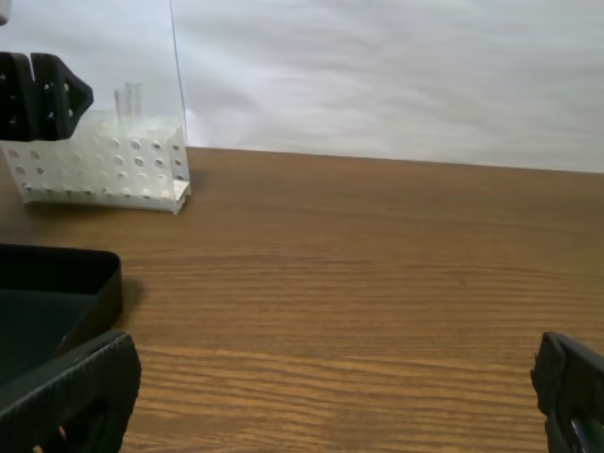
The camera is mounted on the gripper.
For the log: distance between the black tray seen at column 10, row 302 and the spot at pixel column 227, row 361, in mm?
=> My estimate is 190 millimetres.
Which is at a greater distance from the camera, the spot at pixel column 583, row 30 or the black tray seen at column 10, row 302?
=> It would be the spot at pixel column 583, row 30.
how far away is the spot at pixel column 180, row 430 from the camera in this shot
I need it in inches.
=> Approximately 10.3 inches.
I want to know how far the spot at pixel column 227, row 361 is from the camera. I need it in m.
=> 0.306 metres, roughly.
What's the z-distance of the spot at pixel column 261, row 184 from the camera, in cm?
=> 54.7 centimetres.
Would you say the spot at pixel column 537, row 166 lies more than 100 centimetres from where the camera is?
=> nope
